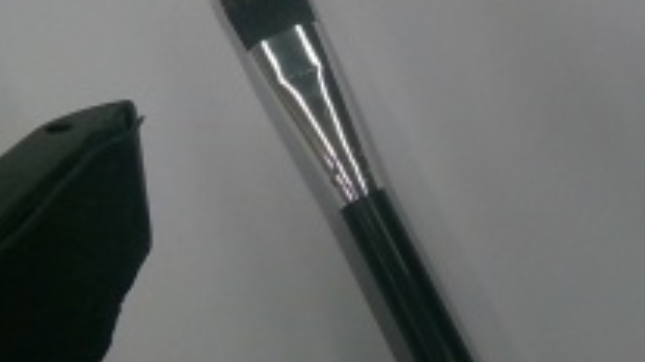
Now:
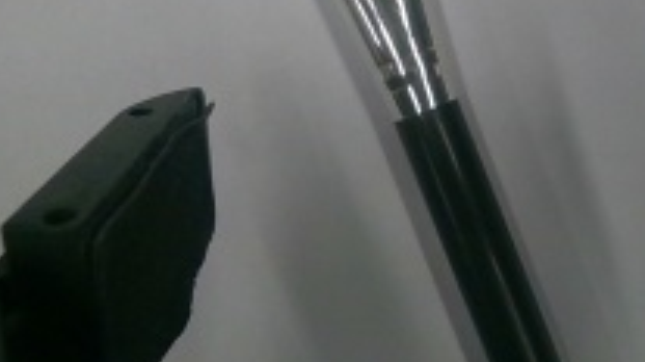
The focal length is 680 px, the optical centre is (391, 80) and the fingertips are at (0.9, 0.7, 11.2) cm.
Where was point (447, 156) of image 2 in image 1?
[381, 230]
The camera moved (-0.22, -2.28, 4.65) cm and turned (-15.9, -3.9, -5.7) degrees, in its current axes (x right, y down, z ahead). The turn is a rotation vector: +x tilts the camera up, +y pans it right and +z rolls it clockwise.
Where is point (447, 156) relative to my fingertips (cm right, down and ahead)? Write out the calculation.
Same point in image 1: (381, 230)
Lens distortion: small
Corrected for the turn = (381, 230) rotated by (15.9, 3.9, 5.7) degrees = (422, 40)
Shift in y = 40 − 156 = -116 px
Pixels from centre = 40 − 80 = -40 px
Depth = (focal length × move down − pixels from centre × move ahead) / shift = (680 × (-2.28) − (-40) × 4.65) / (-116) = (-1550.4 − (-186)) / (-116) = -1364.4 / (-116) = 11.8 cm
Right of the camera = (x − centre x) × depth / focal length = (447 − 391) × 11.8 / 680 = 1.0 cm
Down from the camera = (y − centre y) × depth / focal length = (156 − 80) × 11.8 / 680 = 1.3 cm
From the fingertips = (right, down, depth) − fingertips = (1.0, 1.3, 11.8) − (0.9, 0.7, 11.2) = (0.1, 0.6, 0.6) cm
Between the fingers? yes
